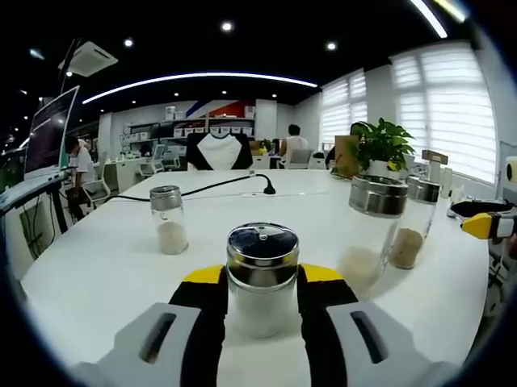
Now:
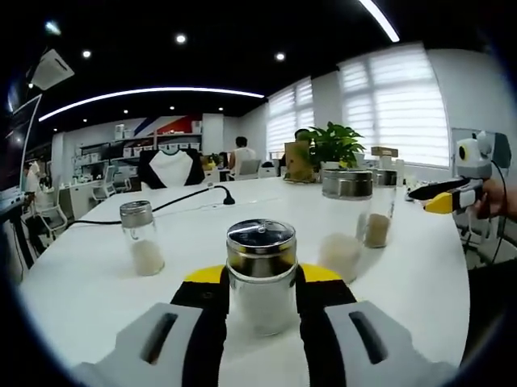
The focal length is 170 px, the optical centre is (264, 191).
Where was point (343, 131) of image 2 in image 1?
[394, 130]
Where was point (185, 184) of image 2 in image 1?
[232, 167]
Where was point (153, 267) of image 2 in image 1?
[176, 247]
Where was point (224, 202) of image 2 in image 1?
[265, 191]
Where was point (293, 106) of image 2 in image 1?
[347, 97]
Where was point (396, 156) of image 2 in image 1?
[445, 163]
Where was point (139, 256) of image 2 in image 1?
[164, 237]
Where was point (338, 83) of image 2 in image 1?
[391, 78]
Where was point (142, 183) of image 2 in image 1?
[189, 164]
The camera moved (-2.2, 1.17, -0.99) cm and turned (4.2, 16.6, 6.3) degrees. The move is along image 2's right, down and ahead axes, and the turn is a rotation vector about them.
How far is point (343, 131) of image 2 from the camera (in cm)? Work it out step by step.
Match in image 1: (394, 130)
Lens distortion: too large to triangulate
Depth ≈ 81.2 cm
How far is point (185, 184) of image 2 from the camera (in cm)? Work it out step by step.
Match in image 1: (232, 167)
Lens distortion: too large to triangulate
Depth ≈ 103.9 cm
